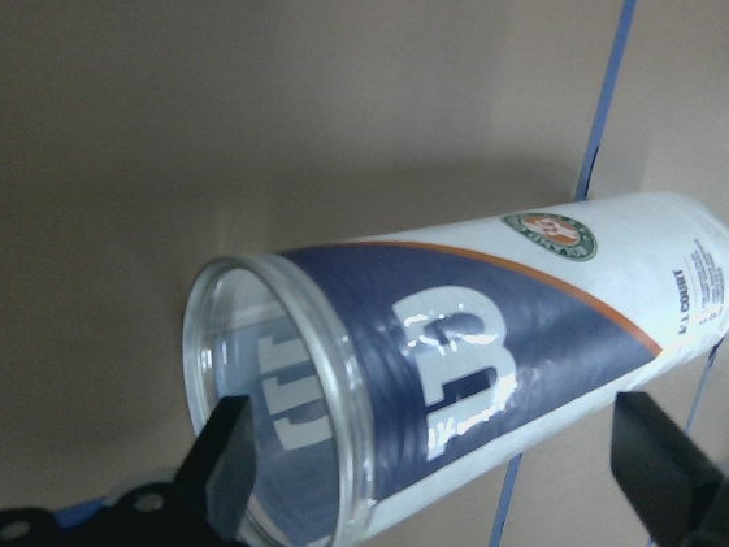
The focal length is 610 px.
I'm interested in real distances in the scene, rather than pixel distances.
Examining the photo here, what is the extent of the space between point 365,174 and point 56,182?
8.9cm

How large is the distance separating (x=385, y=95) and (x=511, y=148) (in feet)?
0.226

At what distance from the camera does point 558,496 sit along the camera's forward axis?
363 millimetres

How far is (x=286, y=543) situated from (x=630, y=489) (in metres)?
0.085

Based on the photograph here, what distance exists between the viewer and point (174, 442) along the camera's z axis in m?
0.182

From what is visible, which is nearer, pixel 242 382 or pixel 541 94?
pixel 242 382

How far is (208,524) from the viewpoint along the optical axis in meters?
0.098

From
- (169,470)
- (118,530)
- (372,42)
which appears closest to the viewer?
(118,530)

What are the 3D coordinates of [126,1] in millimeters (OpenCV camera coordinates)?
(-53, -61, 136)

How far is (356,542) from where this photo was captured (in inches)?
5.25

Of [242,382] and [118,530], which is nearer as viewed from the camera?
[118,530]

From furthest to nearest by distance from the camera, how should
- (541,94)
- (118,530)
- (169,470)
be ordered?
(541,94) → (169,470) → (118,530)

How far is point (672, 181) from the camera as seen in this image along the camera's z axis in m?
0.327

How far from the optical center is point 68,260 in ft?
0.482

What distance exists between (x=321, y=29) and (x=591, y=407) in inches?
5.26

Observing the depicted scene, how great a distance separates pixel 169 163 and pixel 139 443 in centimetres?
8.0

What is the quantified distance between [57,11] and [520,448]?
0.152 metres

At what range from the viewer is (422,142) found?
8.05 inches

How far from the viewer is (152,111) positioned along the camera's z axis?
147 mm

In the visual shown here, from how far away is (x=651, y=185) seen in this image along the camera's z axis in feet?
1.031

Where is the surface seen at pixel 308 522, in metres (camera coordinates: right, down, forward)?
(-0.014, 0.062, 0.154)

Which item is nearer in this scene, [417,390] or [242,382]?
[417,390]

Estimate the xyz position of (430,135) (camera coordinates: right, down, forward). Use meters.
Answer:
(0.023, -0.047, 0.206)
